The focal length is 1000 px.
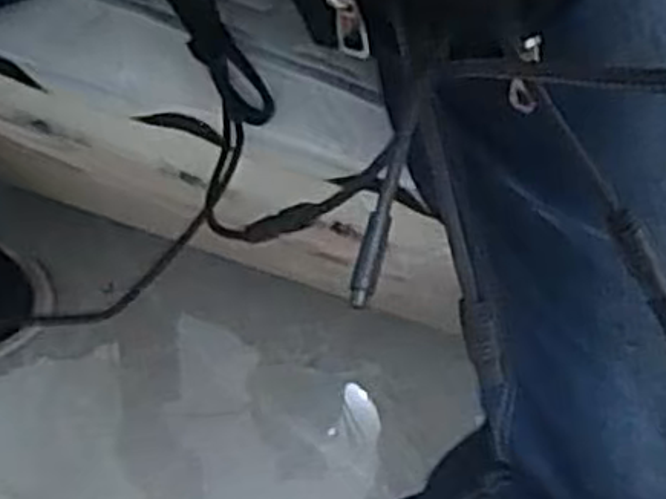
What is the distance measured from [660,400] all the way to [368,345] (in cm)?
63.6

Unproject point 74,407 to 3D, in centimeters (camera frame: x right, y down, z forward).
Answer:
(-27.1, 16.7, 104.4)

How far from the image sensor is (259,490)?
1.029m

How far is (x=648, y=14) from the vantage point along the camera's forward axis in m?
0.475

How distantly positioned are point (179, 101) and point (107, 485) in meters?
0.552

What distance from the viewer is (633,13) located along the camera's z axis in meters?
0.476

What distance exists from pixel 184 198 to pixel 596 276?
323 mm

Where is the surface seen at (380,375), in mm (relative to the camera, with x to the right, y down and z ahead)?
(49, 133, 1044)

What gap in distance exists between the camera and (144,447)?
1.042 metres

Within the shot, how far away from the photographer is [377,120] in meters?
0.598

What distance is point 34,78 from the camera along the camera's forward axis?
23.84 inches

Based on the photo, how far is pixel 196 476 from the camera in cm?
103.7

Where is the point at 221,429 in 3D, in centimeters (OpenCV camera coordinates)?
(-11.8, 19.0, 105.0)

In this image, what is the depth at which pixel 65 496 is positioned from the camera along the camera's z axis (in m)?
1.018

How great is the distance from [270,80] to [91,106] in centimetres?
11.2

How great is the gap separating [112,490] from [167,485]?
56 mm

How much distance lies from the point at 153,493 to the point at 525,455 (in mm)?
632

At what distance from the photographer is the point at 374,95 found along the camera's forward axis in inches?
23.63
